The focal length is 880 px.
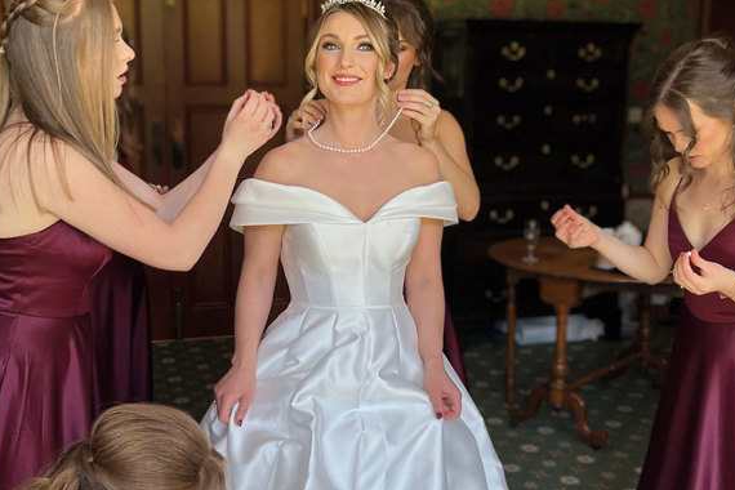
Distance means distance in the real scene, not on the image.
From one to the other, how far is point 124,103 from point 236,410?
165 cm

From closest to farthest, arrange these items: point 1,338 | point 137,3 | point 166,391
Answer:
point 1,338 < point 166,391 < point 137,3

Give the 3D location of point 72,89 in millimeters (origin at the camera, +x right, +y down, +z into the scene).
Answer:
(-571, -301, 1697)

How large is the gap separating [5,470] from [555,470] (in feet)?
7.82

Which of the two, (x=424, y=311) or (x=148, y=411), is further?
(x=424, y=311)

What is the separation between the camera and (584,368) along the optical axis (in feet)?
16.6

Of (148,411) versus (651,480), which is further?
(651,480)

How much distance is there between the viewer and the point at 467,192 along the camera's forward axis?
252 centimetres

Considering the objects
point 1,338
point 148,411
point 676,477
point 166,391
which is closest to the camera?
point 148,411

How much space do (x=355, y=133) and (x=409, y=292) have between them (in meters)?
0.43

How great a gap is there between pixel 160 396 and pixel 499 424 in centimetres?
165

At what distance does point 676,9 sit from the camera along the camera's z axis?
6.29 meters

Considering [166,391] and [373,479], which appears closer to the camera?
[373,479]

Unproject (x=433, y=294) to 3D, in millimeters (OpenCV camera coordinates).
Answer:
(170, 127, 2265)

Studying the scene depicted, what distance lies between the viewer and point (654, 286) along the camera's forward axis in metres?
3.95

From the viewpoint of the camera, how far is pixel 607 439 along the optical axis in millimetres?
3960

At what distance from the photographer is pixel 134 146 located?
11.5 feet

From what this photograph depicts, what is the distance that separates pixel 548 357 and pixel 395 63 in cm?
334

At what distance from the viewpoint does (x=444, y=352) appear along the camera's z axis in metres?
2.58

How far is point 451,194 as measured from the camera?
2.24 meters

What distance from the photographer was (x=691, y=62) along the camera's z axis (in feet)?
6.62

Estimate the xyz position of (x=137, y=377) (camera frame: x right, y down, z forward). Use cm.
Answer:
(-76, 44, 289)

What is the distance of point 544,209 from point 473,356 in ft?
3.49
